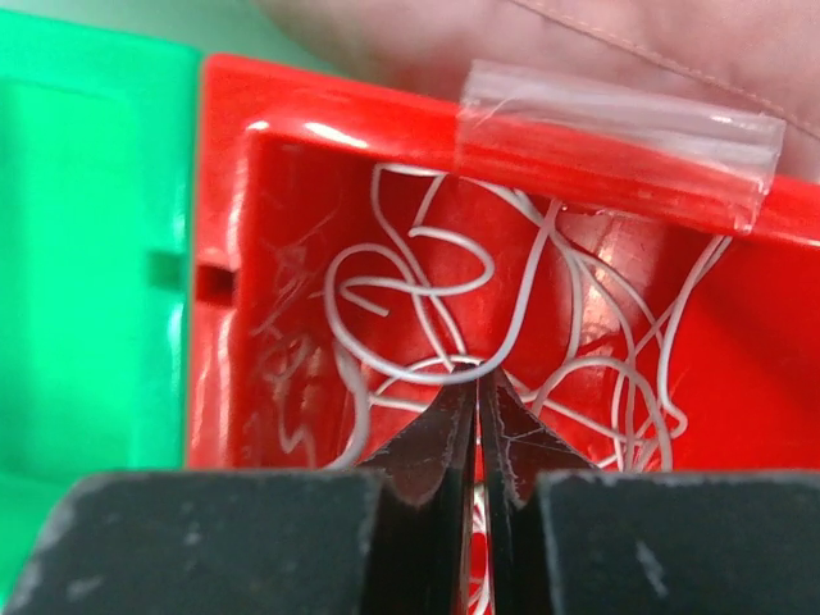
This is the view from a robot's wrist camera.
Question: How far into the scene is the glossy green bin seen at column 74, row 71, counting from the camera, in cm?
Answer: 8.2cm

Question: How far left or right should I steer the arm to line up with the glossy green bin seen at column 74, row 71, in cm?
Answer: 5.9cm to the left

